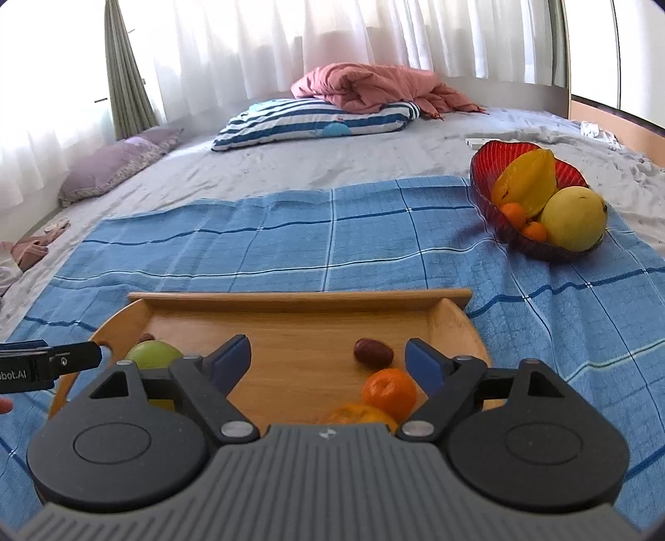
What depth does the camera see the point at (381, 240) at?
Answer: Close to 0.373 meters.
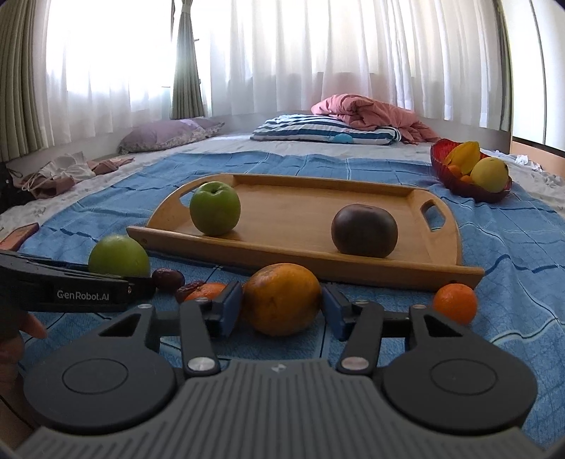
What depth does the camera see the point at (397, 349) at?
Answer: Close to 0.134 meters.
